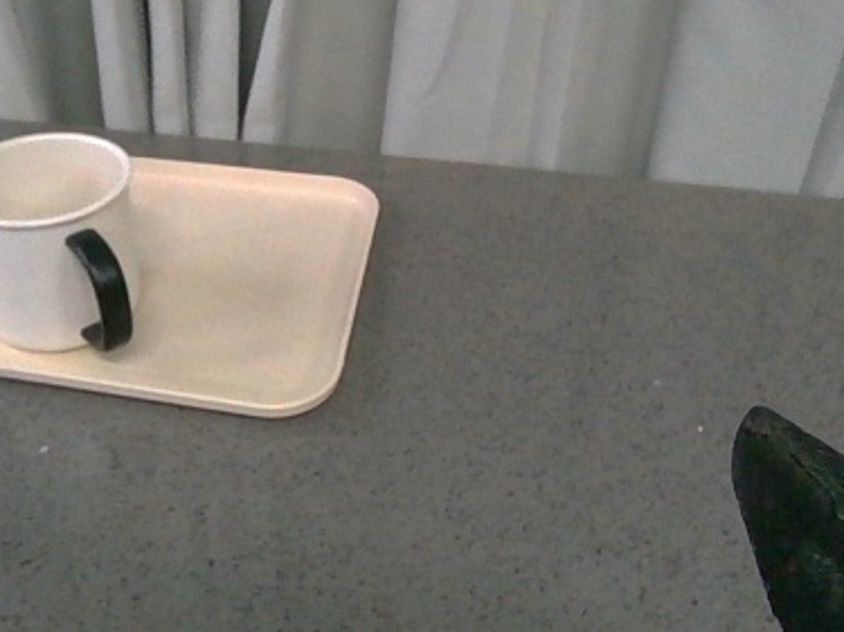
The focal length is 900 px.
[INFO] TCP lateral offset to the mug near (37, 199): left by 6.0 inches
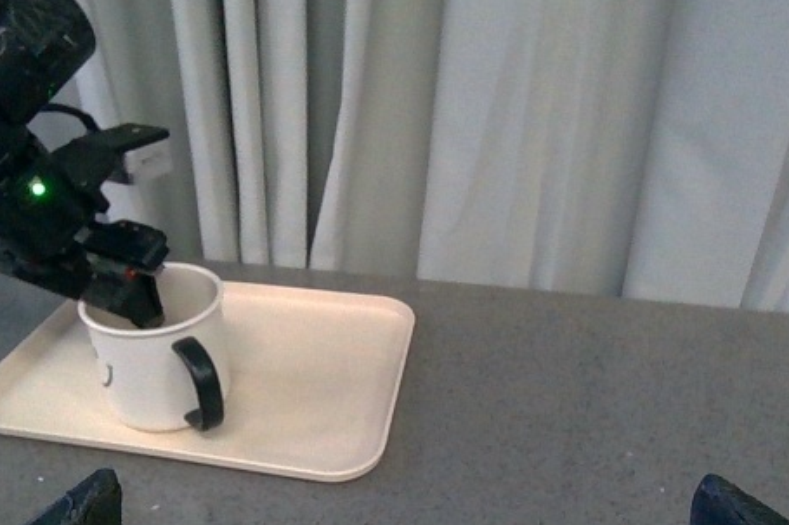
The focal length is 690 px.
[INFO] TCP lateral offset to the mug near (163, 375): left by 5.1 inches
